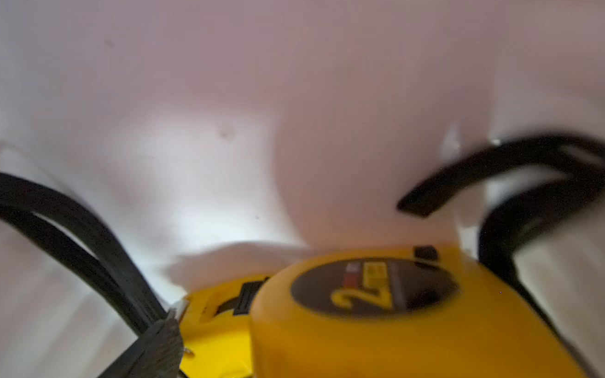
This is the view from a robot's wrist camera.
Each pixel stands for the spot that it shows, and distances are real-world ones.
The spot at [479, 150] and the spot at [95, 132] sit about 10.0 centimeters from each other.
The distance separating the spot at [121, 40] and the spot at [99, 85] is roughly 1.4 centimeters.
From the lens, the spot at [99, 85] is about 7.5 centimeters away.
From where the picture was taken, the spot at [583, 232] is about 8.7 centimeters away.
